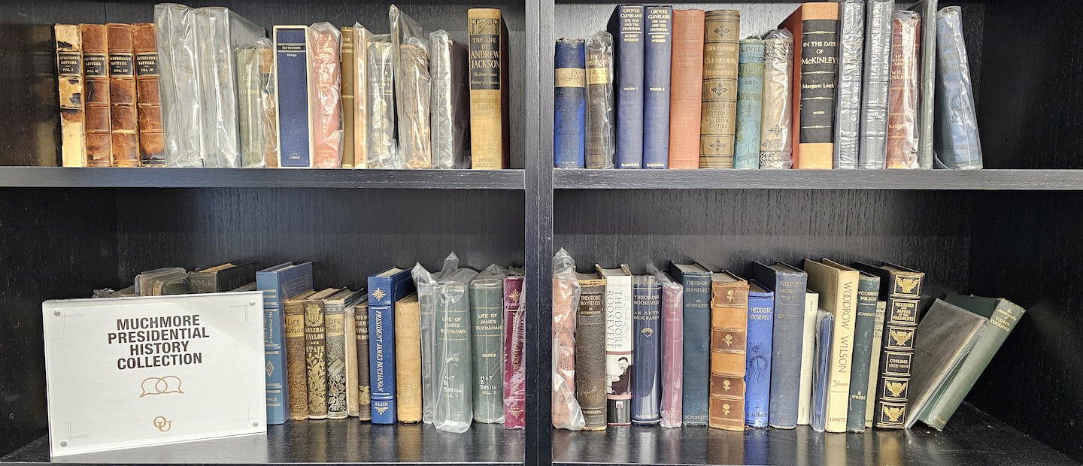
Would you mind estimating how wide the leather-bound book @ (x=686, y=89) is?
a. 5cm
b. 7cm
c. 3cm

a.

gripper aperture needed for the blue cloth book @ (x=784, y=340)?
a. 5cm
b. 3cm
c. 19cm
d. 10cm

a.

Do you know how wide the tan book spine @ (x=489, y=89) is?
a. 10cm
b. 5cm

b.

